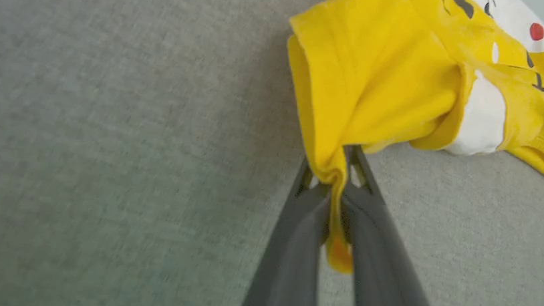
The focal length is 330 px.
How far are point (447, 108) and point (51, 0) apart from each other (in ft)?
0.51

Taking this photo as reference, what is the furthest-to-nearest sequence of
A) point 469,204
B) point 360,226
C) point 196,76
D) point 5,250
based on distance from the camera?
point 469,204
point 196,76
point 5,250
point 360,226

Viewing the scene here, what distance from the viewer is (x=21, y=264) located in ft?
0.33

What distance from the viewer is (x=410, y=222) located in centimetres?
16.4

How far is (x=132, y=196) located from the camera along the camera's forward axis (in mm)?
113

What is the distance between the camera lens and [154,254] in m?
0.11

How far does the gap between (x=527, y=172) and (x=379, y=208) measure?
0.24m

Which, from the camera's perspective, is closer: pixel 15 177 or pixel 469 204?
pixel 15 177

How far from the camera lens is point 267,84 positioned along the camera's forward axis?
0.463ft

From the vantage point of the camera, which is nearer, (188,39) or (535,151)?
(188,39)

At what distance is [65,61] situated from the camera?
111mm

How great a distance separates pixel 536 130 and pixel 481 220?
0.10 metres

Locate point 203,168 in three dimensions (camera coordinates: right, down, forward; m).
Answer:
(-0.024, 0.005, 0.124)

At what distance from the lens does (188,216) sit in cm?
12.0

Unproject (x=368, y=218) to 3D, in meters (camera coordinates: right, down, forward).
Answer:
(0.022, 0.015, 0.073)

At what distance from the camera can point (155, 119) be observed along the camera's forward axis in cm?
11.9

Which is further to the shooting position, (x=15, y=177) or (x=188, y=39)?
(x=188, y=39)

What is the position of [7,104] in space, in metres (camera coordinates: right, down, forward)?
(-0.076, -0.014, 0.103)

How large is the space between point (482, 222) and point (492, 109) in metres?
0.07

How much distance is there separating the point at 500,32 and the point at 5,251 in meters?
0.31

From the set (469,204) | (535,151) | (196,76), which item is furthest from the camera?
(535,151)

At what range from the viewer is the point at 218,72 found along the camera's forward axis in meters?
0.13

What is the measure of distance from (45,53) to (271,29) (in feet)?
0.27
